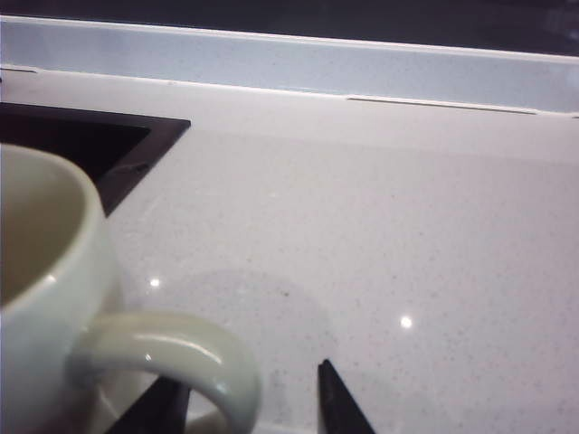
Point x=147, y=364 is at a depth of 3.3 inches.
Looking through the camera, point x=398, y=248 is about 9.3 inches away.
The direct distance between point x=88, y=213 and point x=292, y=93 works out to 14.7 inches.
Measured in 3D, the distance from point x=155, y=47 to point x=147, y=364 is 17.0 inches.
